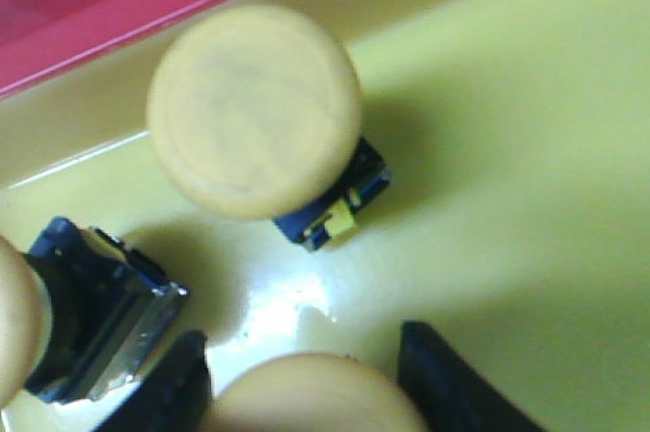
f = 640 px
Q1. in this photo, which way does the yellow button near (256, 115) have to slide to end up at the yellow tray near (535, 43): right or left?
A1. Right.

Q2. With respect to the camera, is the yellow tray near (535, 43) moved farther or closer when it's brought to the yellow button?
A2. Closer.

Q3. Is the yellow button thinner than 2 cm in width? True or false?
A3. False.

